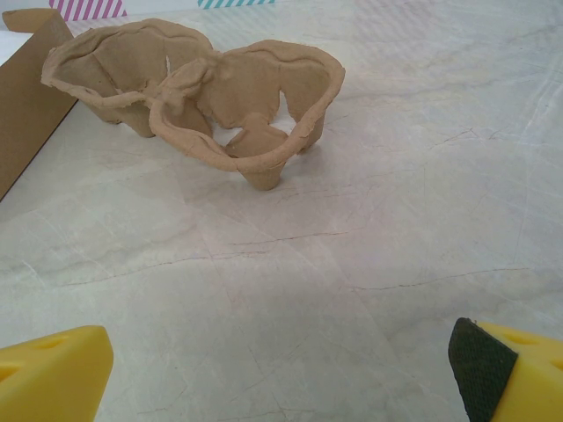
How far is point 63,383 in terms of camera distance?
0.241 ft

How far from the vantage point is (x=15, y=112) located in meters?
0.239

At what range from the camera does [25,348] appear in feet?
0.248

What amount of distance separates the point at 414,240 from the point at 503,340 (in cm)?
10.9

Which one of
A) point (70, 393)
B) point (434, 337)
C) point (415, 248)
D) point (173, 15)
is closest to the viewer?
point (70, 393)

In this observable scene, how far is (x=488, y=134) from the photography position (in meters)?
0.225

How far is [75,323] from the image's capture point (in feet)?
0.566

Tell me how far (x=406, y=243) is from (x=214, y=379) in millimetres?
116

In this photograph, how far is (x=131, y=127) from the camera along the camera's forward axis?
252 mm

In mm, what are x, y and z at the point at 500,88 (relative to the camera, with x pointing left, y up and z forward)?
(-165, 91, 253)

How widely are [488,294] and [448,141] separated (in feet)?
0.353

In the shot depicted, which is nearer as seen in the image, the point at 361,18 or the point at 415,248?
the point at 415,248

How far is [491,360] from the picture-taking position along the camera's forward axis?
0.251ft

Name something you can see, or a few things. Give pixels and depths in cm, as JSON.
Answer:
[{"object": "pulp carrier", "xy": [211, 97], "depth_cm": 23.8}]

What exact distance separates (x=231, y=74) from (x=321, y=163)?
0.291 feet

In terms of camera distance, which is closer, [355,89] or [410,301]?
[410,301]

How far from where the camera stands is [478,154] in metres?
0.215

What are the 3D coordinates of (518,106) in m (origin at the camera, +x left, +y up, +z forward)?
(-0.168, 0.073, 0.238)
